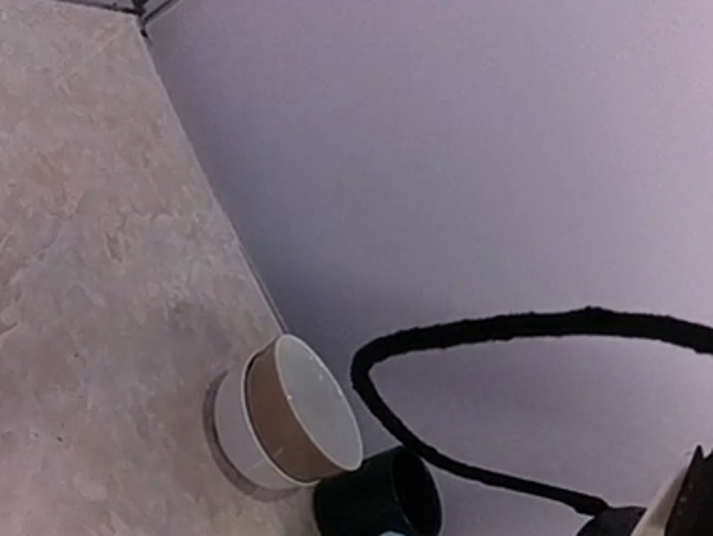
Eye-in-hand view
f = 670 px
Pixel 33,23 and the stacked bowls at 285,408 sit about 37.3 cm from each other.
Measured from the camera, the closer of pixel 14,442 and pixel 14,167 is pixel 14,442.
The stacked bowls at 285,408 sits 45.4 cm from the camera.
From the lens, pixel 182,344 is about 51.3 cm away.
